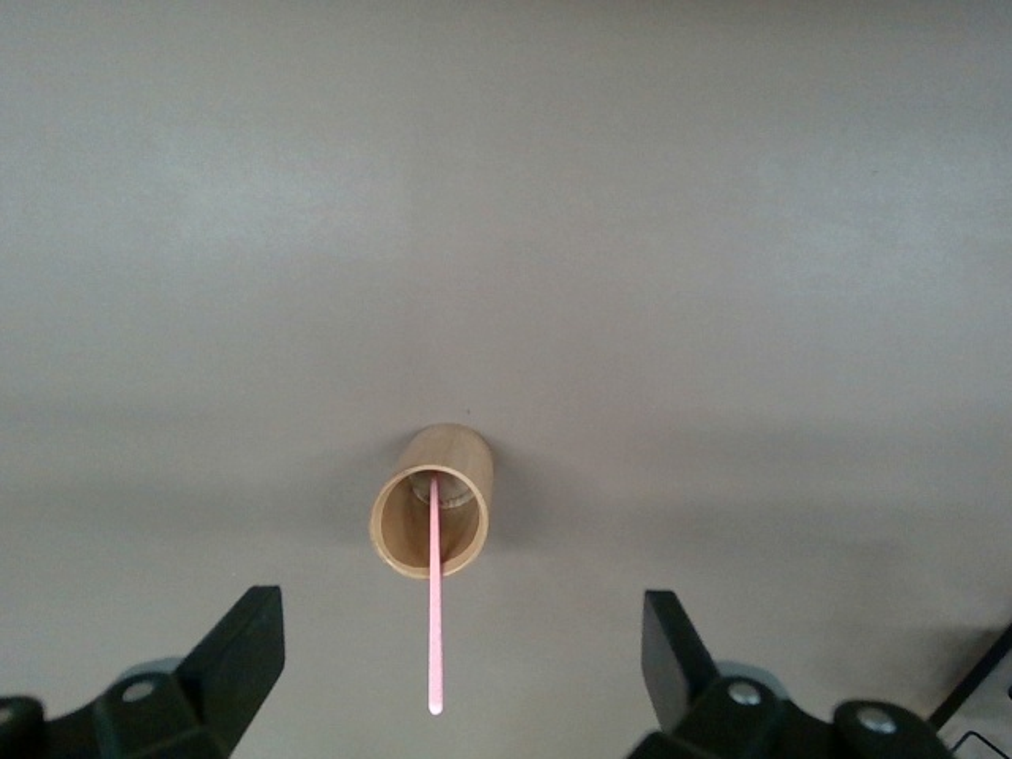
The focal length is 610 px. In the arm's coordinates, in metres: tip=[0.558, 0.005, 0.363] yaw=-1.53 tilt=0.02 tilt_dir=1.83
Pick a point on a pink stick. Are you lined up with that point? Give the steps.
Pink stick: pixel (434, 486)
Spot straight below the gripper: (502, 400)
Offset right in the image ~ -0.055 m
Offset up in the image ~ -0.061 m
Image right, in the arm's axes = (cos(yaw), sin(yaw)) = (cos(-1.53), sin(-1.53)) = (0.041, -0.999)
Image up, in the arm's axes = (-sin(yaw), cos(yaw)) = (0.999, 0.041)
Move = offset right * image right + offset up * image up = -0.055 * (0.041, -0.999) + (-0.061) * (0.999, 0.041) = (-0.063, 0.052) m
New position = tip + move = (0.558, 0.005) + (-0.063, 0.052) = (0.495, 0.057) m
Length of the move = sqrt((-0.063)**2 + 0.052**2) = 0.082 m
Lined up (within 0.02 m)? 0.082 >= 0.02, so no
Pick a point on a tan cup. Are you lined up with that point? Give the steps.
Tan cup: pixel (451, 451)
Spot straight below the gripper: (502, 400)
Offset right in the image ~ -0.036 m
Offset up in the image ~ -0.025 m
Image right, in the arm's axes = (cos(yaw), sin(yaw)) = (cos(-1.53), sin(-1.53)) = (0.041, -0.999)
Image up, in the arm's axes = (-sin(yaw), cos(yaw)) = (0.999, 0.041)
Move = offset right * image right + offset up * image up = -0.036 * (0.041, -0.999) + (-0.025) * (0.999, 0.041) = (-0.026, 0.035) m
New position = tip + move = (0.558, 0.005) + (-0.026, 0.035) = (0.532, 0.040) m
Length of the move = sqrt((-0.026)**2 + 0.035**2) = 0.044 m
Lined up (within 0.02 m)? 0.044 >= 0.02, so no
